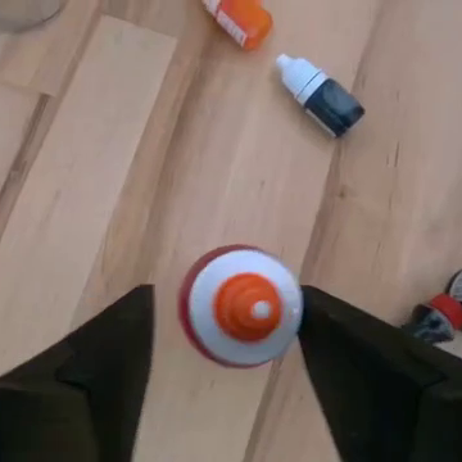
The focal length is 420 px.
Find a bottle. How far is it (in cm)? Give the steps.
Position in the image: (324, 98)
Edges: (281, 55), (350, 125)
Apparent size = sqrt((350 - 281)**2 + (125 - 55)**2) = 98 px
True size ~ 4.8 cm
Distance = focal length * true size / apparent size = 420 * 4.8 / 98 = 20.6 cm
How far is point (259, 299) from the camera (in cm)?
9.0
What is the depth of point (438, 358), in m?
0.066
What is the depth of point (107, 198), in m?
0.196
